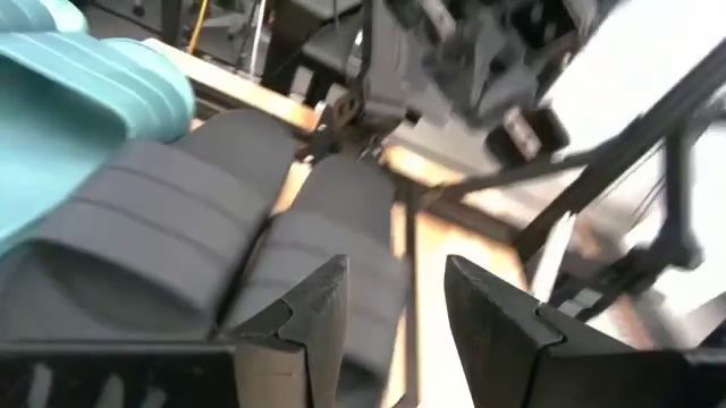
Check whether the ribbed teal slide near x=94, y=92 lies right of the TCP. No.
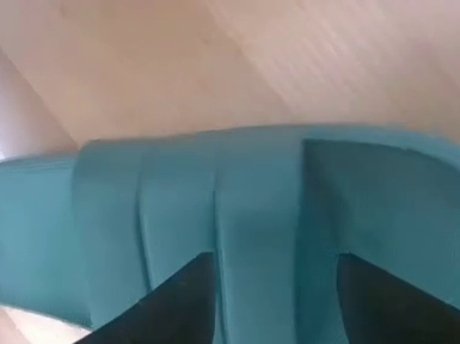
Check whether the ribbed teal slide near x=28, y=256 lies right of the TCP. No.
